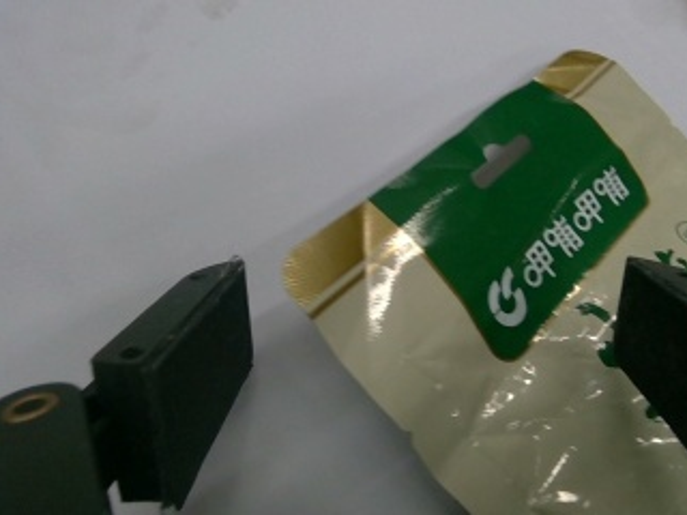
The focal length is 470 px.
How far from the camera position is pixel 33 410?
6.1 centimetres

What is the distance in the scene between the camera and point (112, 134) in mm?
143

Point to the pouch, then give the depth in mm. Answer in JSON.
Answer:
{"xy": [529, 247], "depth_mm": 115}

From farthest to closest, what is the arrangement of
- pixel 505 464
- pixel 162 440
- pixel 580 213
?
pixel 580 213, pixel 505 464, pixel 162 440

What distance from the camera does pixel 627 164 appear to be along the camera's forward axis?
0.129m

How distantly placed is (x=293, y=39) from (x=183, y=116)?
0.047 m

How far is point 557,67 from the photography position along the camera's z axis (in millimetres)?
146

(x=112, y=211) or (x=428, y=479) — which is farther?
(x=112, y=211)

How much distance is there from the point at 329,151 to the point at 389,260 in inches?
1.79

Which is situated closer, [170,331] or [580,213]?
[170,331]

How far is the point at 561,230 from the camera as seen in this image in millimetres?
118

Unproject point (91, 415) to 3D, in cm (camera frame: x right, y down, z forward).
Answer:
(-3.3, 2.1, 6.4)

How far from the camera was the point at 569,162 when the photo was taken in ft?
0.408

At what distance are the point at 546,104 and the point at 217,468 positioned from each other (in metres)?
0.129

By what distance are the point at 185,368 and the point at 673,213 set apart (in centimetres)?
13.3

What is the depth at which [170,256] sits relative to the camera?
0.124m

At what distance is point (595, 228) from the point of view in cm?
12.1

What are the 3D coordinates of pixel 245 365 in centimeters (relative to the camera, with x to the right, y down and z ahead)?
(-2.1, 2.4, 10.5)
